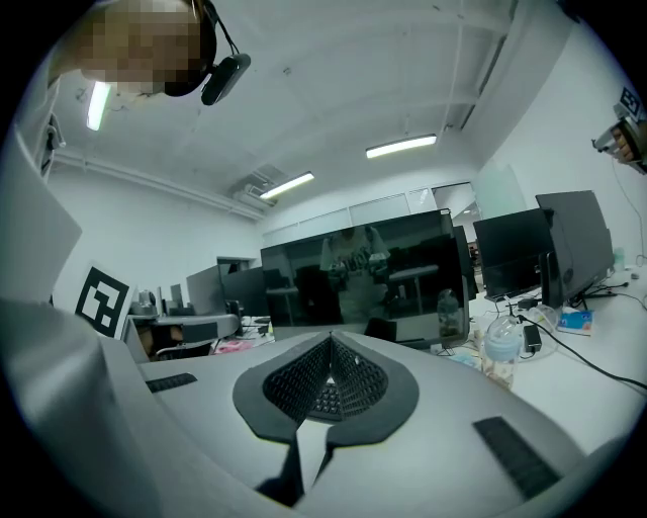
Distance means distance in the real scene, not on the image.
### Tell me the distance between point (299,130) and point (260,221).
8.3 ft

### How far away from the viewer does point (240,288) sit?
3.7 ft

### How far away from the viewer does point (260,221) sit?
12.9 ft

